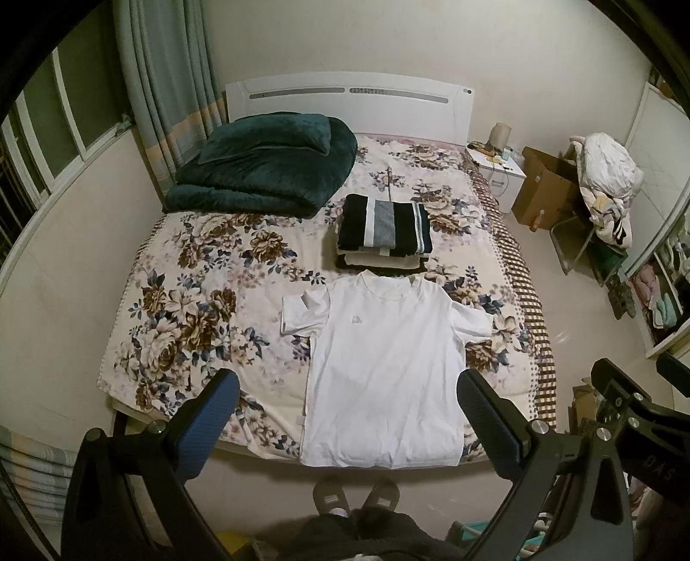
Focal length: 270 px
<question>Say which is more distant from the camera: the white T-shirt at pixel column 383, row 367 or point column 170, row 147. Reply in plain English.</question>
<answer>Point column 170, row 147 is further away.</answer>
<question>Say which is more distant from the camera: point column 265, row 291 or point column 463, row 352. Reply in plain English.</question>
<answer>Point column 265, row 291 is further away.</answer>
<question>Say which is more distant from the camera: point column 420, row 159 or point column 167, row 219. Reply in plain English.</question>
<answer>Point column 420, row 159 is further away.</answer>
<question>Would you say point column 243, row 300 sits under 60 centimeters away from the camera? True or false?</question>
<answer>false</answer>
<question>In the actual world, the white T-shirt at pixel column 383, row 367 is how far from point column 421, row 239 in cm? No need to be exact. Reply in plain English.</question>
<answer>roughly 41 centimeters</answer>
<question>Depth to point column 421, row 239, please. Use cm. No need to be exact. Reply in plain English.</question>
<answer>79 centimeters.</answer>
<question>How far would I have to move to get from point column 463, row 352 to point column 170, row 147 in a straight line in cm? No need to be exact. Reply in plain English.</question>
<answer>I get 177 centimeters.</answer>
